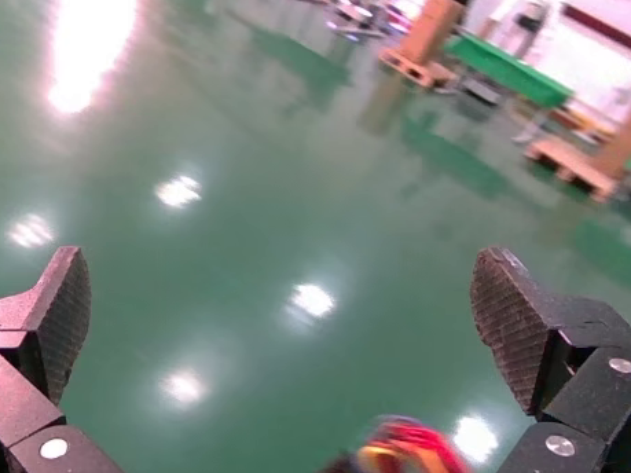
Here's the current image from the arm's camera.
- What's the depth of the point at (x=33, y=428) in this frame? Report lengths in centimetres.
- 8.2 centimetres
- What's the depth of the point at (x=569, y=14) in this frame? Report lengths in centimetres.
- 385.3 centimetres
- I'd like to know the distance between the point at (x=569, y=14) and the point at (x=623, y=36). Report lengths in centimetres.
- 33.7 centimetres
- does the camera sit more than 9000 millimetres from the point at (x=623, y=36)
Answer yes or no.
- No
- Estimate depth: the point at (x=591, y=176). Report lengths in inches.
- 133.3 inches
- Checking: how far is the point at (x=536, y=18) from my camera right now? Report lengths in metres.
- 3.853 metres
